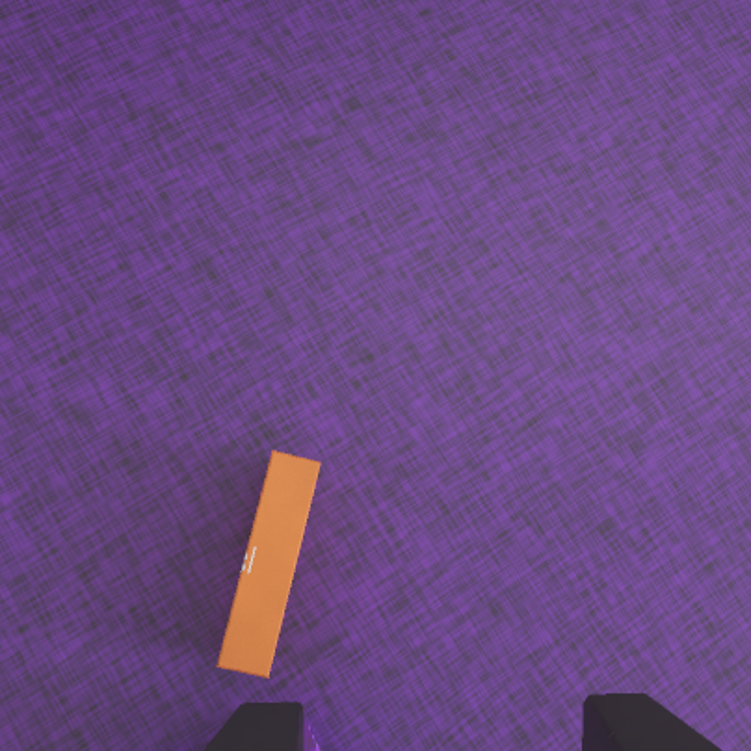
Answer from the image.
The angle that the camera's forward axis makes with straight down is 15 deg.
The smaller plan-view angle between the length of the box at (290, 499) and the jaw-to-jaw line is 76 deg.
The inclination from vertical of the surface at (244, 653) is 90 deg.
